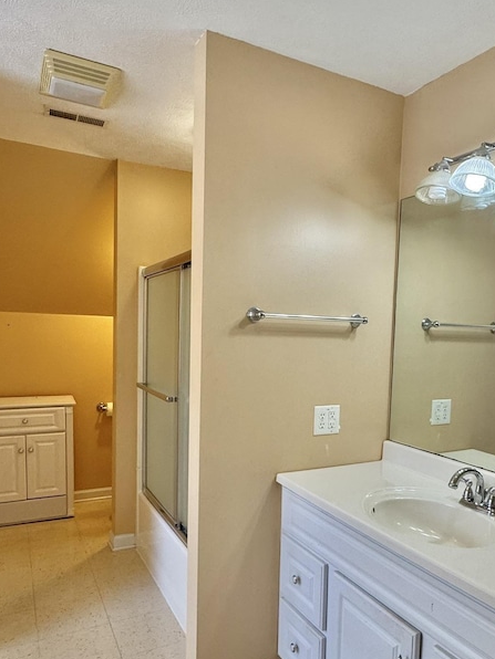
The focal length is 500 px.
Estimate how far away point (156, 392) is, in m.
2.77
